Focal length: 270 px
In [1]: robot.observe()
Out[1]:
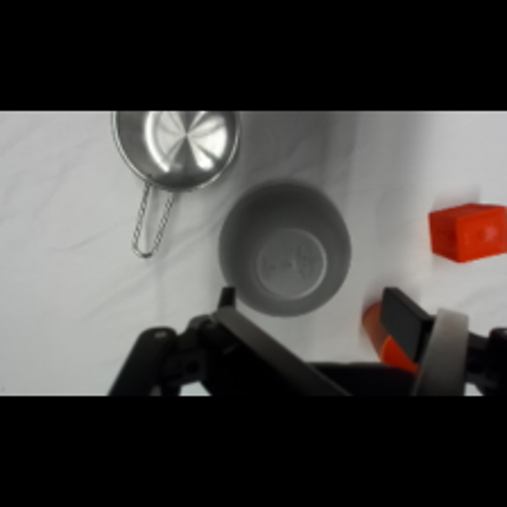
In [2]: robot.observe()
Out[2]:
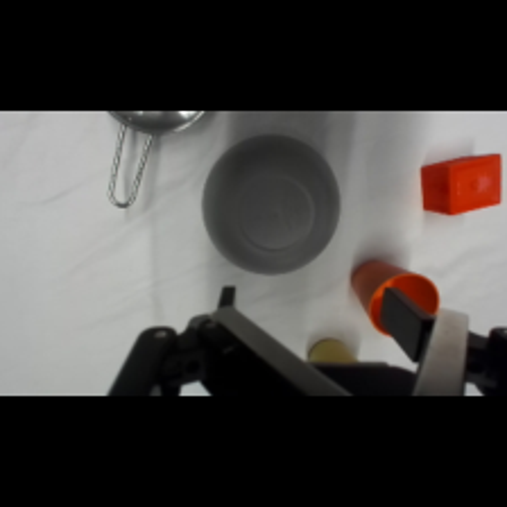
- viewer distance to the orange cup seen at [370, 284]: 33 cm
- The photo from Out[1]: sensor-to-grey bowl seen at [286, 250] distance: 32 cm
